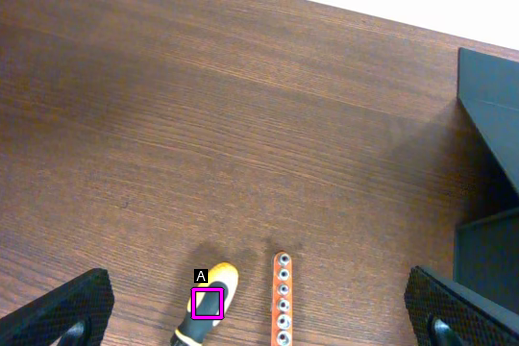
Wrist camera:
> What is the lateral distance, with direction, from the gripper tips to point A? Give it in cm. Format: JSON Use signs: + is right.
{"right_cm": -4.3}
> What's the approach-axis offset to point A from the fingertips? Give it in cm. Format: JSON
{"answer_cm": 10.5}
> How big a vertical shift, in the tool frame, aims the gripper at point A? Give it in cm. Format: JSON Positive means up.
{"up_cm": -12.8}
